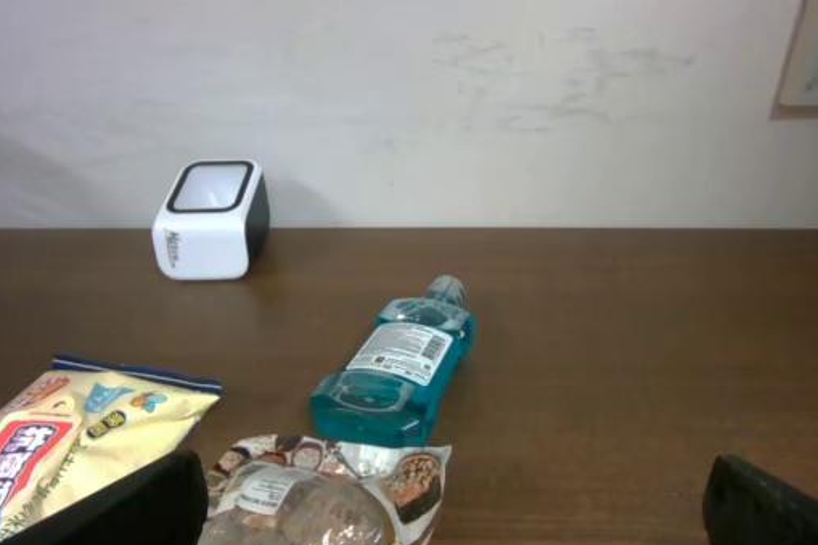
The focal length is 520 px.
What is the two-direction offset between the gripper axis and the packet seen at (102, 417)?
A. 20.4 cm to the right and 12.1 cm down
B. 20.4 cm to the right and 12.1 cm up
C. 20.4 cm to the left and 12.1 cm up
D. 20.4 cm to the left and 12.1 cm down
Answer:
D
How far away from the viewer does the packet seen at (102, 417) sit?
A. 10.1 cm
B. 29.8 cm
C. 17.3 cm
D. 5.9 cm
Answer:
B
